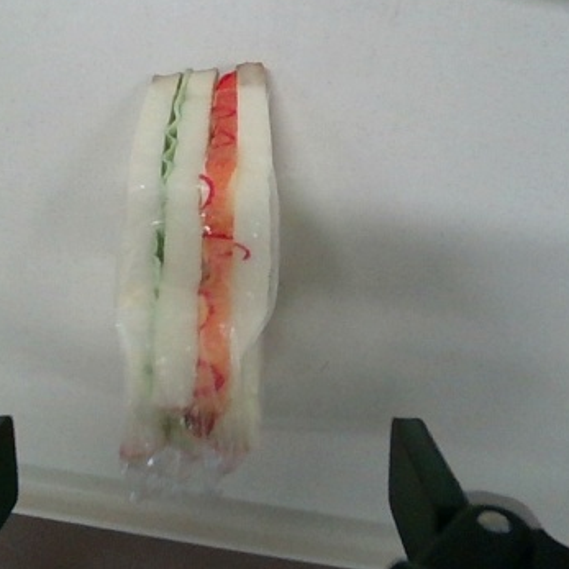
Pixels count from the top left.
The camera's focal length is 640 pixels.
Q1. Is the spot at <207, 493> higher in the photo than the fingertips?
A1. no

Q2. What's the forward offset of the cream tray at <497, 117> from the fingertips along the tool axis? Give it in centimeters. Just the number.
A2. 10.6

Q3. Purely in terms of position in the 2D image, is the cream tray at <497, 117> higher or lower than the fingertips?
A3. higher

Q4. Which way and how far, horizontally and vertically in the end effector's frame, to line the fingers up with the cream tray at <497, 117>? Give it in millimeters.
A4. right: 111 and up: 79

